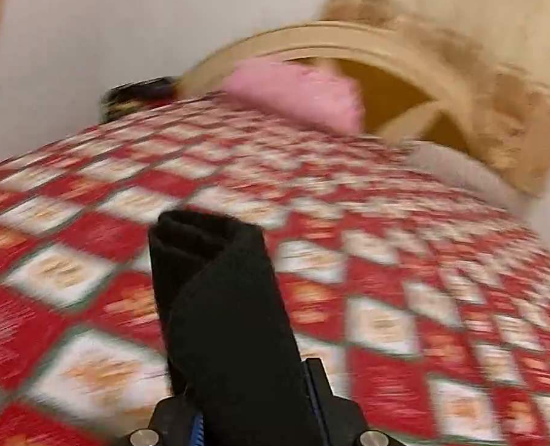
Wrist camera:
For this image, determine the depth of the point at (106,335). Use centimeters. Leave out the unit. 27.5
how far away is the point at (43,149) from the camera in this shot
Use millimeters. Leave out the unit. 621
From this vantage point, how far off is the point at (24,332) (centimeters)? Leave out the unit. 24.2
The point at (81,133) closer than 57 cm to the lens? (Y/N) N
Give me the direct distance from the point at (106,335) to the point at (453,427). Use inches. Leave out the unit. 13.0
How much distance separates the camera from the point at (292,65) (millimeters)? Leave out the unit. 1560
